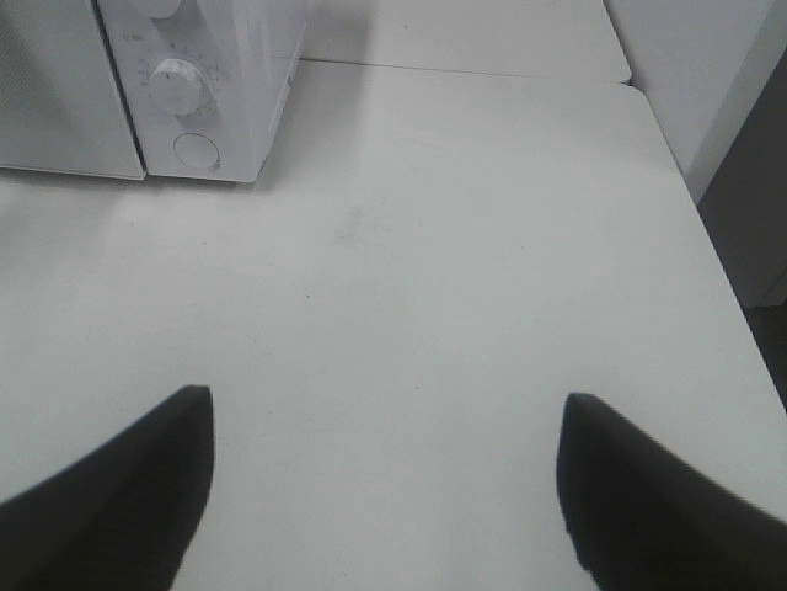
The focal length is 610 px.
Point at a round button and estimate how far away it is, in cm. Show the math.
Location: (194, 150)
Endpoints: (175, 150), (218, 150)
Size in the image = 218 − 175 = 43 px
Real size ≈ 3.5 cm
Depth = focal length × real size / size in the image = 610 × 3.5 / 43 = 49.7 cm
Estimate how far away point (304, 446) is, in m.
0.381
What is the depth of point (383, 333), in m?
0.442
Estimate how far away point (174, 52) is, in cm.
43.8
